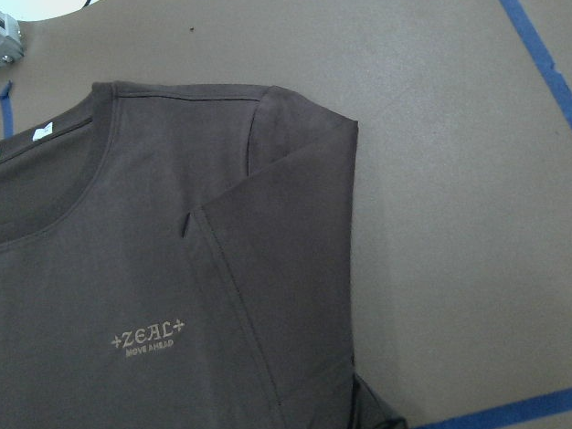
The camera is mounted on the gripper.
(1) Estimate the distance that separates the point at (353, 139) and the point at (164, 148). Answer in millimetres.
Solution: 141 millimetres
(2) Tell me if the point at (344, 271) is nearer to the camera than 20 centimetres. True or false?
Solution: false
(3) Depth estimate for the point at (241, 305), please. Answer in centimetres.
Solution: 26.8 centimetres
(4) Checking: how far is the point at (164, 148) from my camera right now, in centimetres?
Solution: 31.8 centimetres
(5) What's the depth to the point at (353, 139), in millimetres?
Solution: 280 millimetres
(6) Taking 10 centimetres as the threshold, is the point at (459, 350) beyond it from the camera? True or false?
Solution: true
